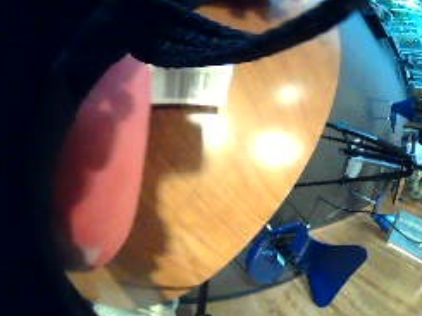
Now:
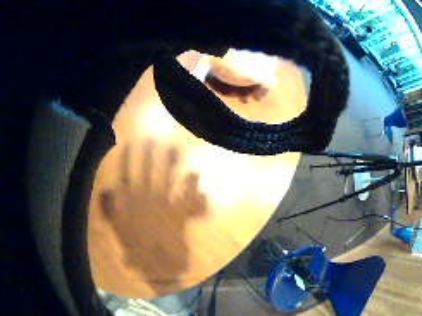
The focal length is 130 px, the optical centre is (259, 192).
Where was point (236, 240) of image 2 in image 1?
[209, 258]
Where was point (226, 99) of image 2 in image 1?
[210, 11]
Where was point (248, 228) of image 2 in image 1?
[228, 240]
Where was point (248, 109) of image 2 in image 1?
[249, 27]
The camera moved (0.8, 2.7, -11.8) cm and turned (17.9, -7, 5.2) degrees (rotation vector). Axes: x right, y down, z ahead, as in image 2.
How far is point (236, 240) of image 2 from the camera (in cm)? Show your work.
Same point in image 1: (209, 258)
Lens distortion: too large to triangulate
Depth ≈ 22.3 cm
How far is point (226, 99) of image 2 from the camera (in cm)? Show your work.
Same point in image 1: (210, 11)
Lens distortion: too large to triangulate
Depth ≈ 21.9 cm
